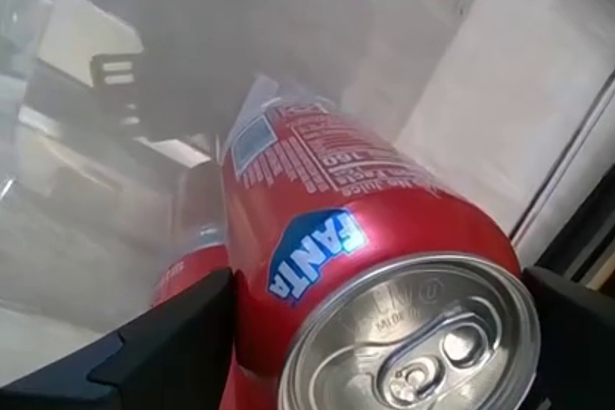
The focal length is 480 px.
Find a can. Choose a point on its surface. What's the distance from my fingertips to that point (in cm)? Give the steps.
Where the fingertips would meet: pixel (385, 288), depth ≈ 10.9 cm
Can: pixel (387, 331), depth ≈ 8.7 cm
Ahead = object depth − fingertip depth = 8.7 − 10.9 = -2.2 cm
Right of the fingertips ≈ -0.2 cm
Down from the fingertips ≈ 0.4 cm
Total distance = √(ahead² + right² + down²) = √((-2.2)² + (-0.2)² + 0.4²) = 2.2 cm
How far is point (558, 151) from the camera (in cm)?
23.9
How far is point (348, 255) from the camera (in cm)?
8.1
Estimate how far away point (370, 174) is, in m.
0.097
